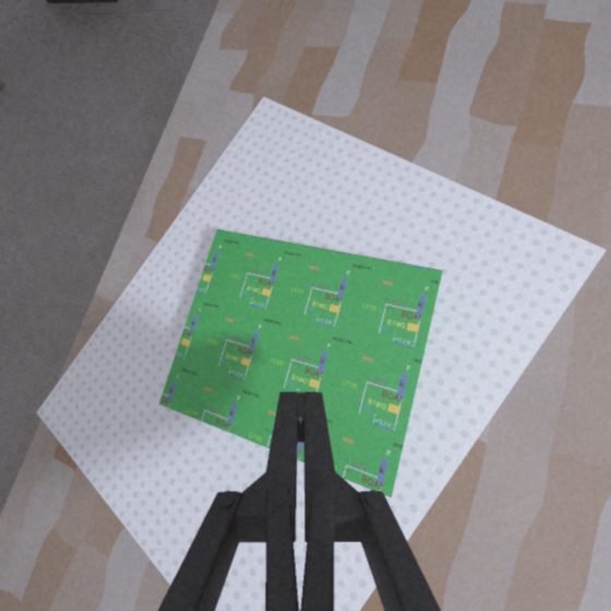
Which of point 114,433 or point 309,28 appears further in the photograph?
point 309,28

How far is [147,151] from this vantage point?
117.5 centimetres

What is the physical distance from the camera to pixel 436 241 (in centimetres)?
21.8

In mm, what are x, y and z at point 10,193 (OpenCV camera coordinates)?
(-1313, -497, 1326)

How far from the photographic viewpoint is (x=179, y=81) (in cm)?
120.7

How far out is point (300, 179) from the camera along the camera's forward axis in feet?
0.837

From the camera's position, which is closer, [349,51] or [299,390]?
[299,390]

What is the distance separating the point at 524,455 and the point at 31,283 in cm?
159.9

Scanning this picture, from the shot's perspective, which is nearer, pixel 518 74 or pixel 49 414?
pixel 518 74

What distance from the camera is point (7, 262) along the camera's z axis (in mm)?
1246

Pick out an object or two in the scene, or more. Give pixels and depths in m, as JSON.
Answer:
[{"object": "box", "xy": [307, 343], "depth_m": 0.198}]

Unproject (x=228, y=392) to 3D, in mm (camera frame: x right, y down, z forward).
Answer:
(-53, 59, 204)

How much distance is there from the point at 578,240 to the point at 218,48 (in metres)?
0.371

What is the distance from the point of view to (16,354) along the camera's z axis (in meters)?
1.136

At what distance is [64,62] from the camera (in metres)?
1.414

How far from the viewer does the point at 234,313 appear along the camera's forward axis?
215mm

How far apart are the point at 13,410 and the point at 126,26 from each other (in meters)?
1.691

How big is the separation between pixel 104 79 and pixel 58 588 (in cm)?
178.0
